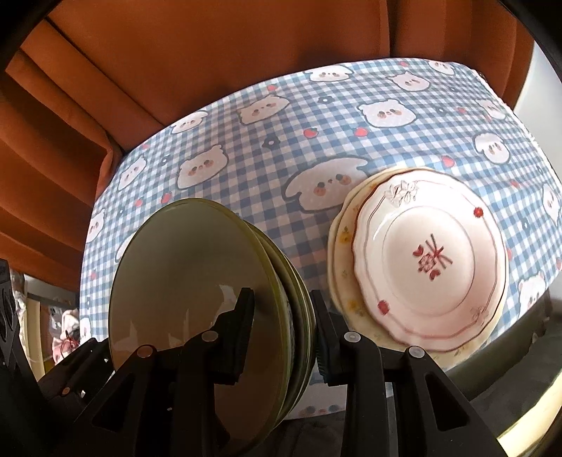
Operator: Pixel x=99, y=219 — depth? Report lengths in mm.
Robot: I'd say 392 millimetres.
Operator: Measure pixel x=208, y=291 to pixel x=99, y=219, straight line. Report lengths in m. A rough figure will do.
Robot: About 0.48 metres.
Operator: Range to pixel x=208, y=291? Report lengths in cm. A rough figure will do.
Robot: 13 centimetres from the camera.
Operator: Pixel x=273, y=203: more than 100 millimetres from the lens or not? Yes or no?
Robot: yes
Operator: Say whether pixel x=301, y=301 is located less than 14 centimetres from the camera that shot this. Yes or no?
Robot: yes
